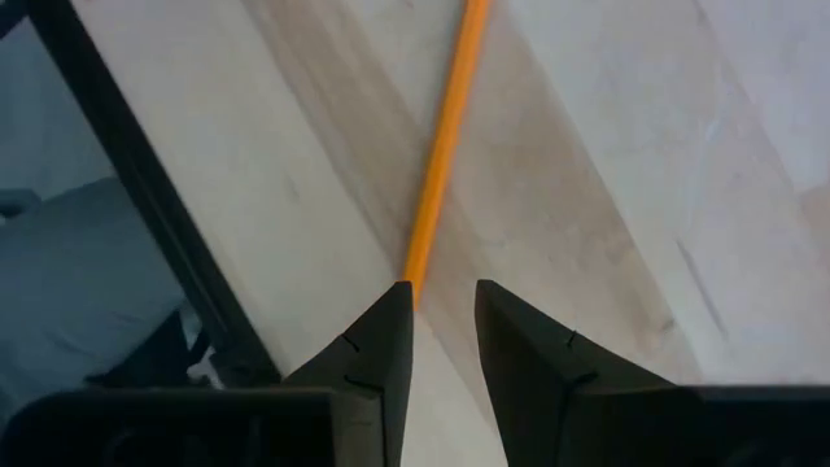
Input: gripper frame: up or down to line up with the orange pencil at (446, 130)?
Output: up
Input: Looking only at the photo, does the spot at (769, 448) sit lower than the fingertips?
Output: yes
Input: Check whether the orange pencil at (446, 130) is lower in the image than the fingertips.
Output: no
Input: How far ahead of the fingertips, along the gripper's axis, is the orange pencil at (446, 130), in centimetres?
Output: 4
